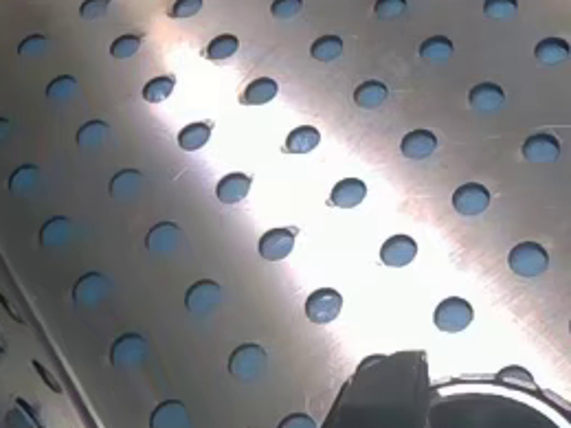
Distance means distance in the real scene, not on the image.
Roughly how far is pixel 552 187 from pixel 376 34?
2.46 inches

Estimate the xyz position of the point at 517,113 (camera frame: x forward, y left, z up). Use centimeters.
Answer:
(19.7, -5.3, 2.3)

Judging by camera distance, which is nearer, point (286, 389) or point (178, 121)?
point (286, 389)

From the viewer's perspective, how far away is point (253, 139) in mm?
211

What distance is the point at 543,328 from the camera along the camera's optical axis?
171 millimetres

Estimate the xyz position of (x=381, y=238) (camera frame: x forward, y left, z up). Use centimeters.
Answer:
(19.0, -2.1, -0.5)

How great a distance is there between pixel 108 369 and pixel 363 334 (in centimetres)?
5.4

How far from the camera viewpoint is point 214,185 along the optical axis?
206 millimetres

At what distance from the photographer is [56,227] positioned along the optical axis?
21.0 centimetres

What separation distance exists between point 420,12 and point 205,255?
8.2cm

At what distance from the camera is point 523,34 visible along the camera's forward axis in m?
0.208

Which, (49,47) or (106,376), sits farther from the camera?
(49,47)

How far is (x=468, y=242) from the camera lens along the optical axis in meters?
0.184

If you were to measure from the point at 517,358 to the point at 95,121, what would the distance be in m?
0.119

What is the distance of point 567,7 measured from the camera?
0.687 feet

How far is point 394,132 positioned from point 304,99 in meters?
0.025

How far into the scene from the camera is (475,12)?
21.5 cm

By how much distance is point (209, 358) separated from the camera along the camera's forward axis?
7.20 inches

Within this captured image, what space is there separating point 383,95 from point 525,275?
5.9 cm

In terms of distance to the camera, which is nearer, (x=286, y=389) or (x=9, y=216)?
(x=286, y=389)

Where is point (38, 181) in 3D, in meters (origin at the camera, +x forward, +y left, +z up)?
(0.218, 0.058, 0.007)
